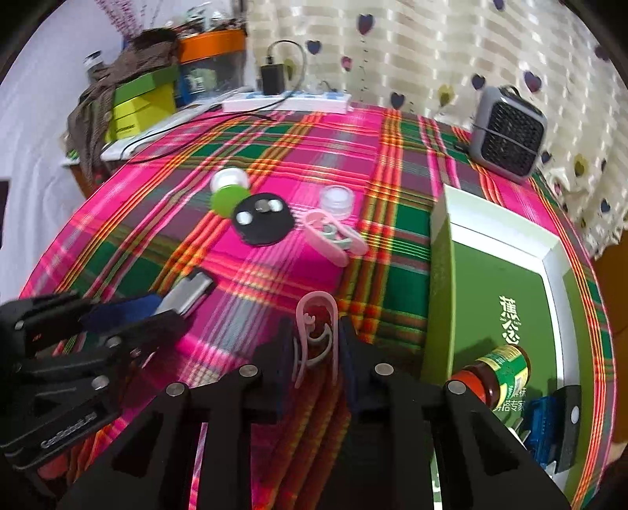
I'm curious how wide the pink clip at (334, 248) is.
From the image, the width of the pink clip at (334, 248) is estimated at 1.0 inches.
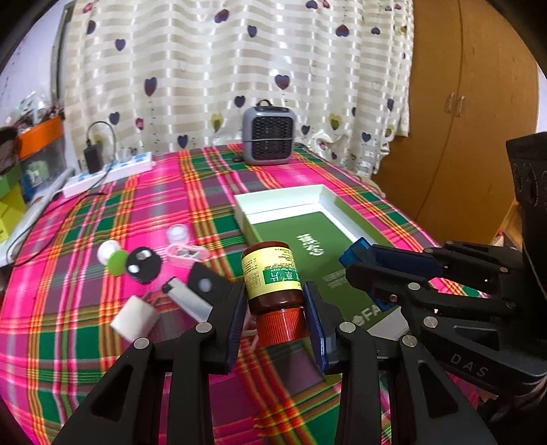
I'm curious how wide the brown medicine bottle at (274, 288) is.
From the image, the width of the brown medicine bottle at (274, 288) is estimated at 1.1 inches.
